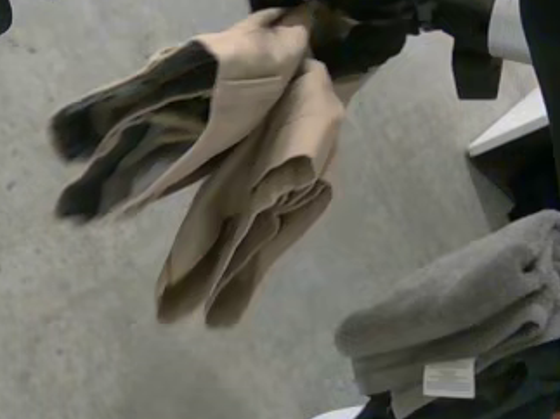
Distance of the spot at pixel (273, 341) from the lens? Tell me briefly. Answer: The depth is 37.9 inches.
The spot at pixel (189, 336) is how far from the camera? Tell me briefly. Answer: Approximately 33.5 inches.
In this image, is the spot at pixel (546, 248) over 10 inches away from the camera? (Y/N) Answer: Y.
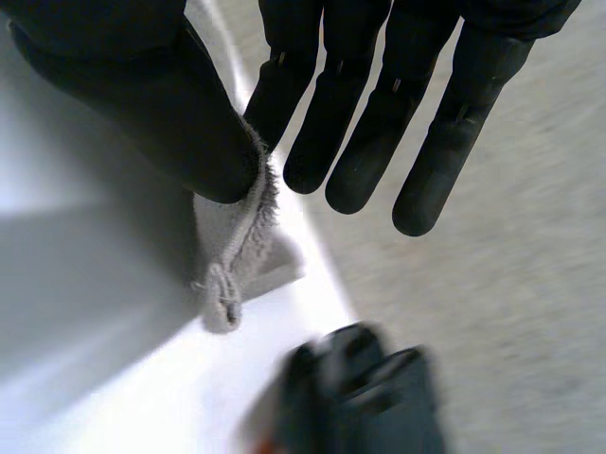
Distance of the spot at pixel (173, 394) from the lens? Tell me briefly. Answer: The depth is 10.0 inches.
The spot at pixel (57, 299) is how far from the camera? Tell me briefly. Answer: Approximately 8.3 inches.
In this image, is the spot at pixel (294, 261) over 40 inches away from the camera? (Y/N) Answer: N.
